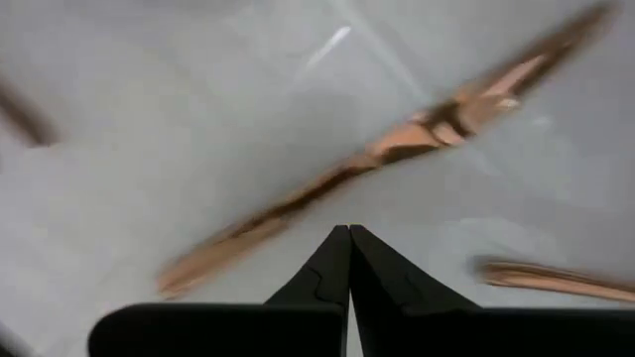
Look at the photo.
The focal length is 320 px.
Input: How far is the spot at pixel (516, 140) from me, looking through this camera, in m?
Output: Depth: 0.145 m.
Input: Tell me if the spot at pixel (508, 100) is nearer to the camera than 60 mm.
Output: No
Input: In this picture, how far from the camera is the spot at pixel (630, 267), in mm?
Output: 155 mm, roughly.
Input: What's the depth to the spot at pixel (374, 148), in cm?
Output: It's 14.6 cm away.
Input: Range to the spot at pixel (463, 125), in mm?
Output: Looks like 144 mm.
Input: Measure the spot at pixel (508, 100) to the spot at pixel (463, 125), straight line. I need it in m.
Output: They're about 0.022 m apart.
